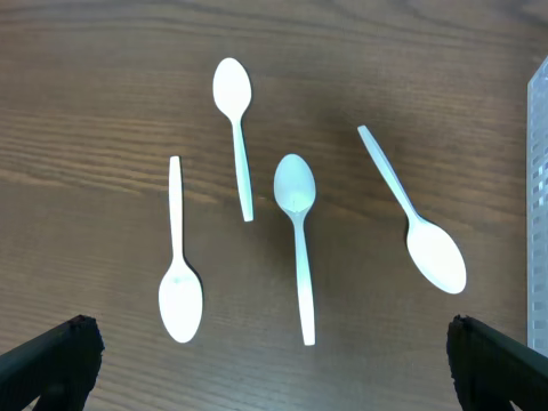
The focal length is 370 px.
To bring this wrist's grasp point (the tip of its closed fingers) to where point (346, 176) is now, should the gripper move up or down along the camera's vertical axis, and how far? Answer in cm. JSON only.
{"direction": "up", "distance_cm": 6.0}

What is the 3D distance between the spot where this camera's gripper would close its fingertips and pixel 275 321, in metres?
0.217

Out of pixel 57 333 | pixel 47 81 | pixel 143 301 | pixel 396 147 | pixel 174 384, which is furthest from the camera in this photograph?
pixel 47 81

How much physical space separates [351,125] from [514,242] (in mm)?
173

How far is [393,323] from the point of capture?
0.295 m

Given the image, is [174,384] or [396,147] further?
[396,147]

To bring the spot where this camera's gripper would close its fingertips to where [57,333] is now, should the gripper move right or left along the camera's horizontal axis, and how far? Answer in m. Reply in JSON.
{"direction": "left", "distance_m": 0.045}

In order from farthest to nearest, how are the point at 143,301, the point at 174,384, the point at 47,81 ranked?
the point at 47,81, the point at 143,301, the point at 174,384

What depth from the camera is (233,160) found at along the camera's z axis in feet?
1.163

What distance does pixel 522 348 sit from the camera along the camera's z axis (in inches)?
2.96

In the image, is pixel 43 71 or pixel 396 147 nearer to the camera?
pixel 396 147

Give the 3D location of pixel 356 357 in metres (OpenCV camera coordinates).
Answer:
(0.065, 0.119, 0.289)

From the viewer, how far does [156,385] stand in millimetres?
295

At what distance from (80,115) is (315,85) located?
0.248 meters

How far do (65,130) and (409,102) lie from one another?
350 mm

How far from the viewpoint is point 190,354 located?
0.986 feet

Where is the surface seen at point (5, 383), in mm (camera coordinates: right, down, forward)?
(-48, 31, 64)

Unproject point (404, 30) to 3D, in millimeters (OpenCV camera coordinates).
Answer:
(137, -183, 387)

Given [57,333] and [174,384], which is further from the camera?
[174,384]

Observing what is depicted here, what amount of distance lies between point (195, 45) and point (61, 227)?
23.6cm

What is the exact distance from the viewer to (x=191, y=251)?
329mm

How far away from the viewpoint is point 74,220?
0.348 m

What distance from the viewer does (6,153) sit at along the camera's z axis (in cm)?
38.0

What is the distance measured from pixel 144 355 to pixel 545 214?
1.101 feet

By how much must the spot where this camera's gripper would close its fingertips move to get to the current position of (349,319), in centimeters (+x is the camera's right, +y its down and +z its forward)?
(6.3, 5.8, 20.4)

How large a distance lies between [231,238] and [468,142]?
0.766 ft

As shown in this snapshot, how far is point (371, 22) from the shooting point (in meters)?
0.394
